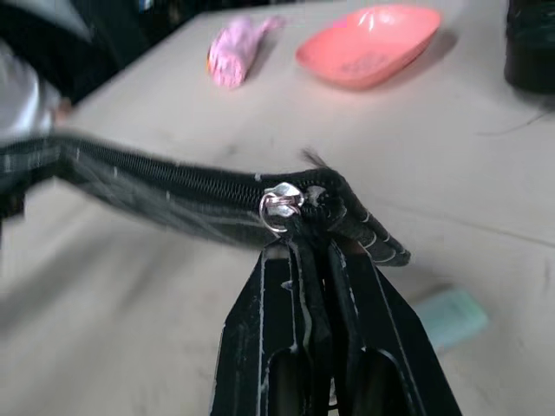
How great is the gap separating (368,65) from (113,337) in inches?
14.06

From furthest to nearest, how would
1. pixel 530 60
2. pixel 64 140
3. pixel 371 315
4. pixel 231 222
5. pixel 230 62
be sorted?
pixel 230 62 > pixel 530 60 > pixel 64 140 > pixel 231 222 > pixel 371 315

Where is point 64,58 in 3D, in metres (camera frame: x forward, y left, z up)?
(0.888, 0.554, 0.399)

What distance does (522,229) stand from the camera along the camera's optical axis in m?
0.205

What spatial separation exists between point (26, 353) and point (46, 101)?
0.804 m

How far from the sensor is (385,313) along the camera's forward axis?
0.063 metres

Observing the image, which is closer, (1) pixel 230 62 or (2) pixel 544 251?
(2) pixel 544 251

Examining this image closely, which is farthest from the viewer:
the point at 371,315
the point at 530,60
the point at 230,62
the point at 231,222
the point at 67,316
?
the point at 230,62

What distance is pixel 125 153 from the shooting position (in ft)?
0.461

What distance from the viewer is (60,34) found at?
86.8 cm

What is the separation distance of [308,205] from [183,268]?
21.3 cm

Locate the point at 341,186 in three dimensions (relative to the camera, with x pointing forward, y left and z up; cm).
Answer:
(9.2, -1.8, 0.6)

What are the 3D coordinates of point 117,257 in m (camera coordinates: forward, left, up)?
(0.312, 0.144, -0.045)

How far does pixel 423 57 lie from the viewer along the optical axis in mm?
360

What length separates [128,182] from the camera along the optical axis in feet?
0.460

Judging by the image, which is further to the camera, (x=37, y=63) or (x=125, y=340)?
(x=37, y=63)

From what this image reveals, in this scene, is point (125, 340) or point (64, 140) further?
point (125, 340)

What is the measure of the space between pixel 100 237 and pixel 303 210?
309 millimetres

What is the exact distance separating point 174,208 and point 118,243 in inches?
8.98

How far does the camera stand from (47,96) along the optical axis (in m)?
0.867

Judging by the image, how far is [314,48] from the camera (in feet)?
1.326

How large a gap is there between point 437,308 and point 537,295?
0.165ft

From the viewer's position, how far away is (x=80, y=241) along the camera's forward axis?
34.4cm
